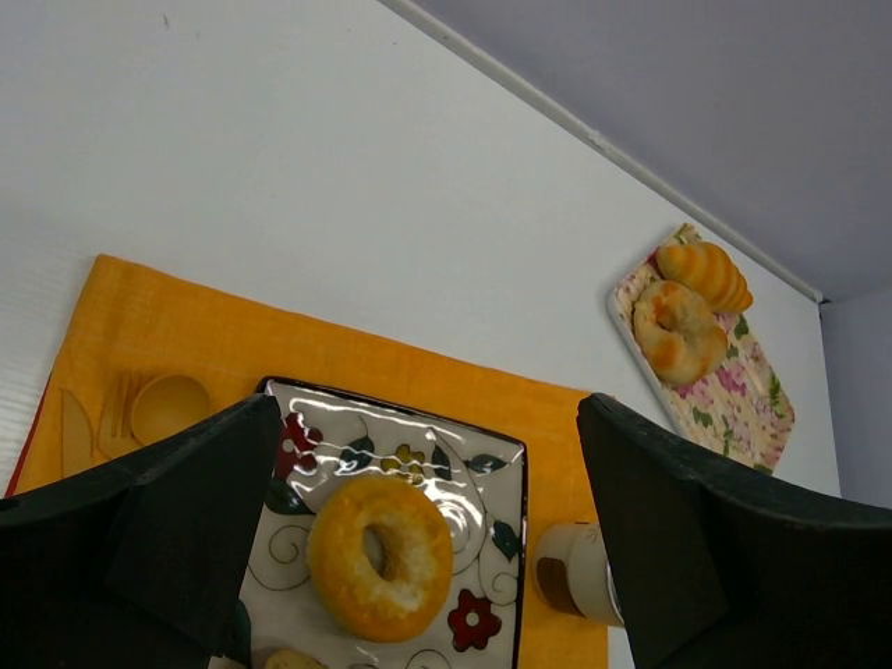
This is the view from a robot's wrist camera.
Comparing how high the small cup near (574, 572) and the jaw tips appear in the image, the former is lower.
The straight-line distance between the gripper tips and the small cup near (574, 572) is 28.6 cm.
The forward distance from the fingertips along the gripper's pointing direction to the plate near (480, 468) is 9.7 cm.
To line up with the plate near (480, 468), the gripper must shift right.
